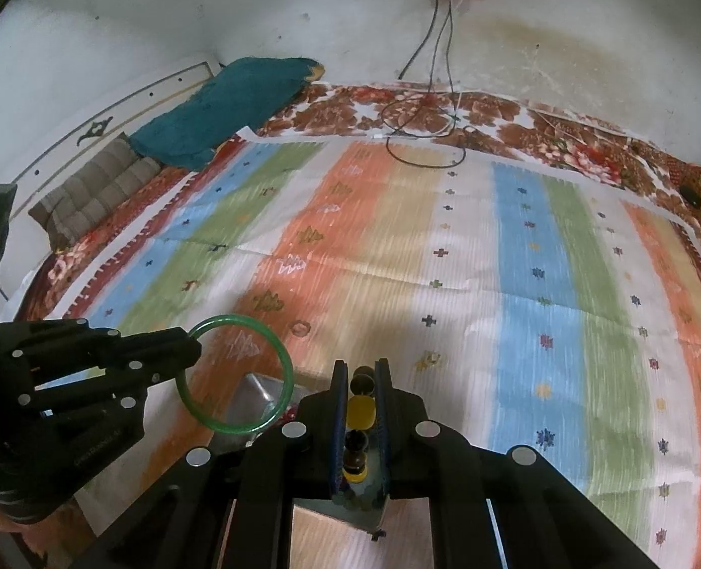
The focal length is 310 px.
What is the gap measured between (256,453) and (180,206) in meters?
0.644

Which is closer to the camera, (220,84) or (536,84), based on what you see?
(536,84)

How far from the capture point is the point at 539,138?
0.654 meters

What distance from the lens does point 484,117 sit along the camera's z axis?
0.719 m

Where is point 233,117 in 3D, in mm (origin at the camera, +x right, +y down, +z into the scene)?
(-337, -476, 743)

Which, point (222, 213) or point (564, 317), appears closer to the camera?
point (564, 317)

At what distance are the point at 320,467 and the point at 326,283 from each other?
32.6cm

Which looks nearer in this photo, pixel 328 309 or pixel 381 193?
pixel 328 309

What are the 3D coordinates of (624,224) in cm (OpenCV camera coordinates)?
(55.8, -13.1, 44.0)

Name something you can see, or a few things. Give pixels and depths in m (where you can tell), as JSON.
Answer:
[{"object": "bangle", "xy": [286, 371]}, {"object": "box", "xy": [254, 396], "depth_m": 0.254}]

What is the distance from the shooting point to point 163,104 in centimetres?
82.2

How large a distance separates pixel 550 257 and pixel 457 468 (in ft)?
1.428

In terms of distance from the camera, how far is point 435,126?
0.710 metres

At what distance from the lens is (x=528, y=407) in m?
0.254

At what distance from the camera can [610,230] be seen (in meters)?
0.431

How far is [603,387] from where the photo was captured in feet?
0.821

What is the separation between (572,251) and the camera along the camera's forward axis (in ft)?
1.300

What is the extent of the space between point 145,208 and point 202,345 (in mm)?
475
